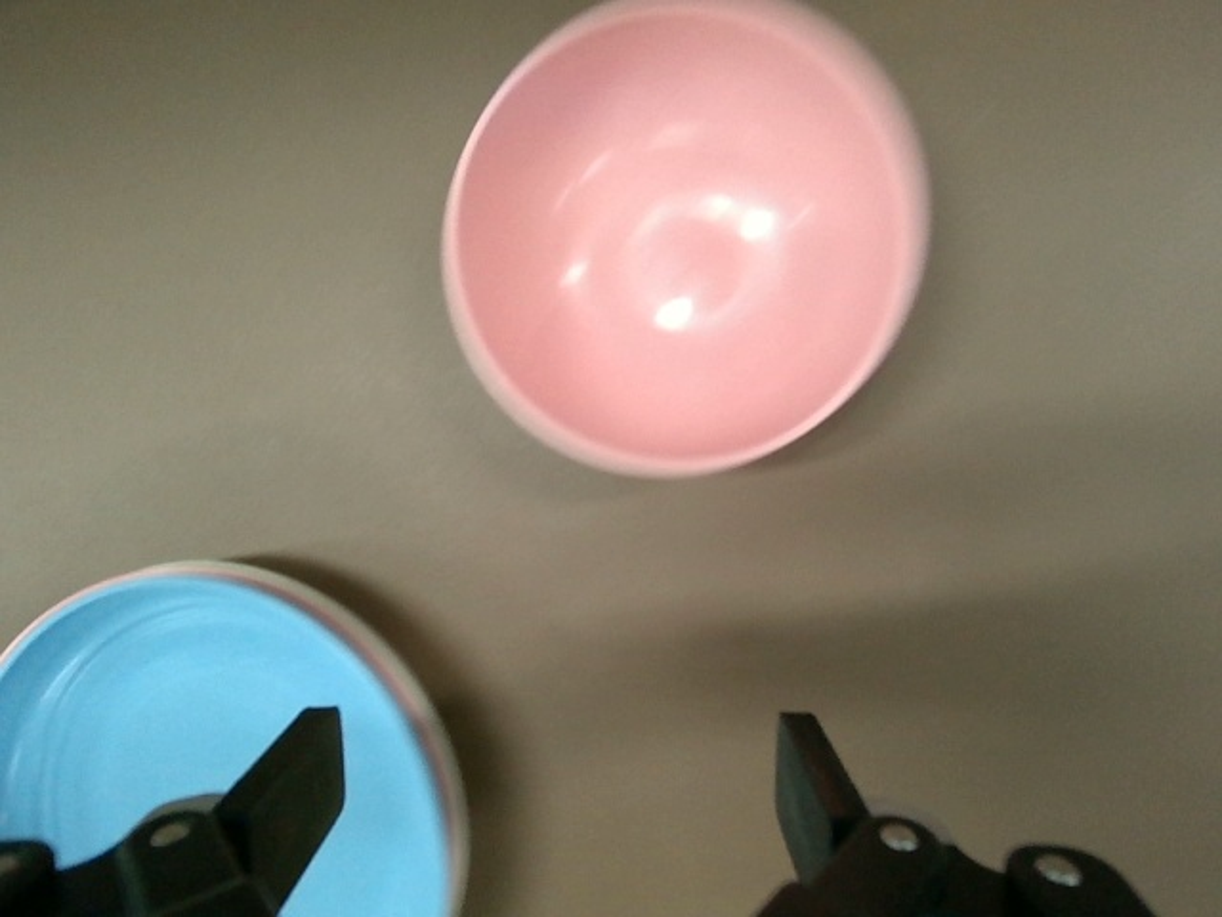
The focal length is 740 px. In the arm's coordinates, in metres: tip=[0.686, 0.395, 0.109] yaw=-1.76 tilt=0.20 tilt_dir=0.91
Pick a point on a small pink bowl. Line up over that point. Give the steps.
Small pink bowl: at (690, 209)
Where the gripper would land: (637, 613)
Error right in the image ≈ 0.023 m
Error up in the image ≈ 0.142 m
Image right, in the arm's axes = (cos(yaw), sin(yaw)) = (cos(-1.76), sin(-1.76)) = (-0.188, -0.982)
Image up, in the arm's axes = (-sin(yaw), cos(yaw)) = (0.982, -0.188)
Move = error right · image right + error up · image up = 0.023 · (-0.188, -0.982) + 0.142 · (0.982, -0.188) = (0.135, -0.049) m
Target = tip + move = (0.686, 0.395) + (0.135, -0.049) = (0.821, 0.346) m
Distance to move = √(0.135² + (-0.049)²) = 0.144 m
Lined up already (within 0.02 m)? 0.144 ≥ 0.02, so no
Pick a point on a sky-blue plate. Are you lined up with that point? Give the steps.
Sky-blue plate: at (149, 688)
Where the gripper would land: (637, 613)
Error right in the image ≈ -0.196 m
Error up in the image ≈ -0.033 m
Image right, in the arm's axes = (cos(yaw), sin(yaw)) = (cos(-1.76), sin(-1.76)) = (-0.188, -0.982)
Image up, in the arm's axes = (-sin(yaw), cos(yaw)) = (0.982, -0.188)
Move = error right · image right + error up · image up = -0.196 · (-0.188, -0.982) + (-0.033) · (0.982, -0.188) = (0.004, 0.199) m
Target = tip + move = (0.686, 0.395) + (0.004, 0.199) = (0.690, 0.594) m
Distance to move = √(0.004² + 0.199²) = 0.199 m
Lined up (within 0.02 m)? 0.199 ≥ 0.02, so no
